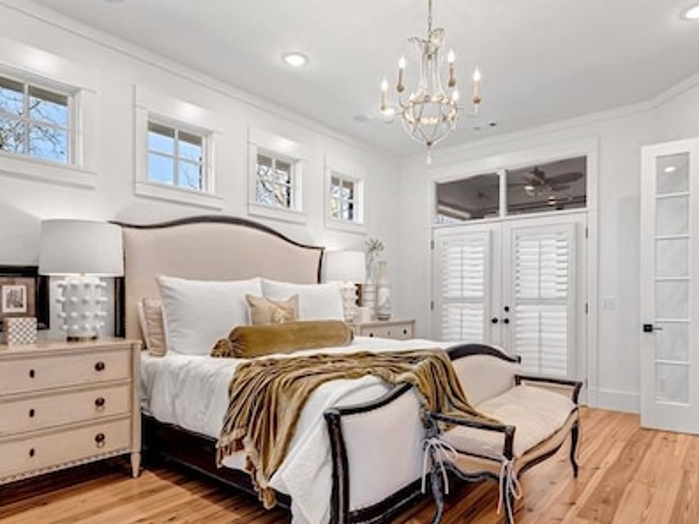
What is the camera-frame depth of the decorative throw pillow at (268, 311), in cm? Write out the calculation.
Edge pixels: (247, 309), (297, 309)
Real size parallel to the image plane ≈ 37.4 cm
Size in pixels = 297 - 247 = 50 px
Focal length ≈ 470 px
Depth = focal length · real size / size in pixels = 470 · 37.4 / 50 = 351.6 cm
